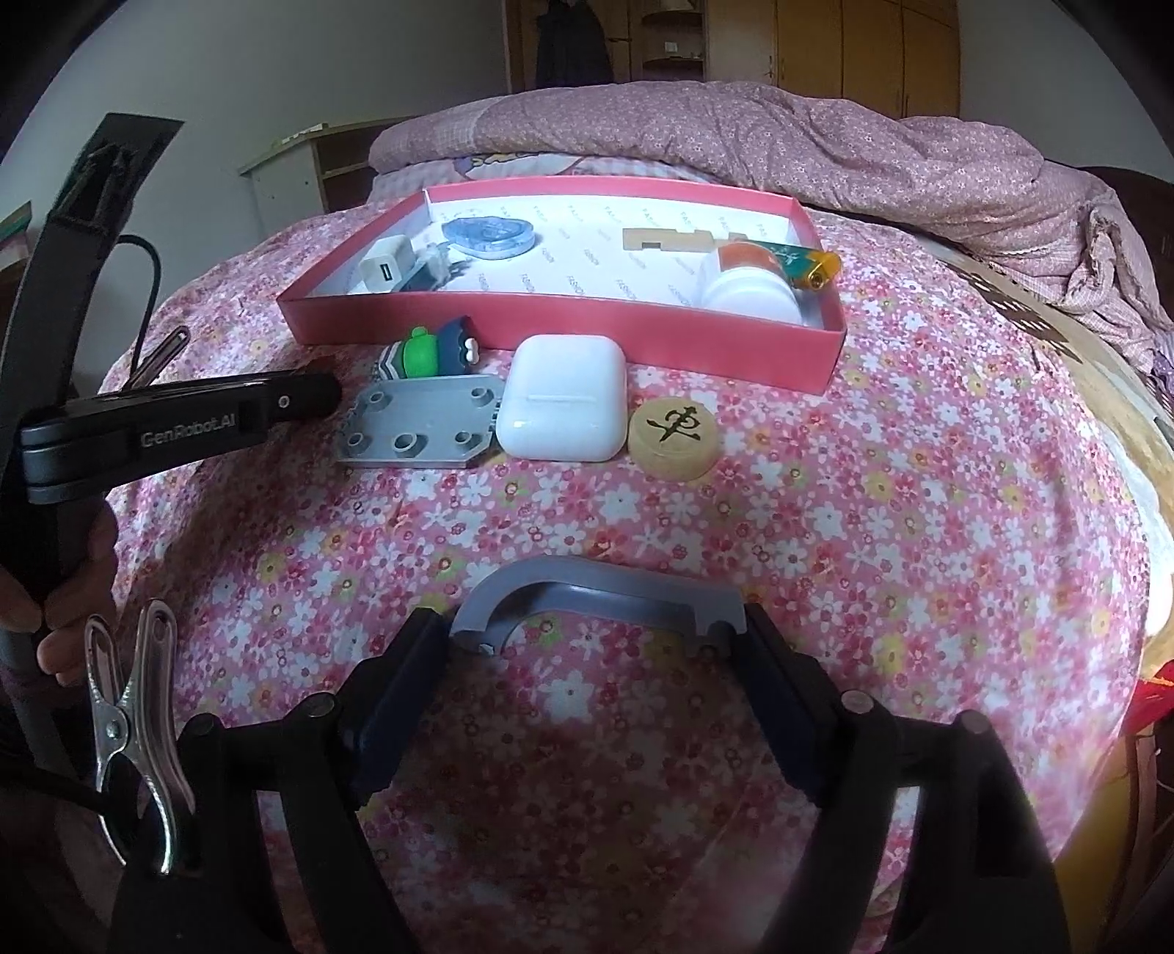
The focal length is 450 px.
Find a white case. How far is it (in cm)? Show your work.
Pixel: (564, 402)
Edges: (502, 398), (626, 398)
Span in the image = 626 - 502 = 124 px
True span ≈ 4.1 cm
Depth = focal length · true span / span in the image = 450 · 4.1 / 124 = 14.9 cm
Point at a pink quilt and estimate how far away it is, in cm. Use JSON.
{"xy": [935, 521], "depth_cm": 12.8}
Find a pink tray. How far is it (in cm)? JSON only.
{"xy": [690, 339], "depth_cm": 16.2}
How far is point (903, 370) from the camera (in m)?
0.173
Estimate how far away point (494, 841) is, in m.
0.087
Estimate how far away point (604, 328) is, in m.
0.167
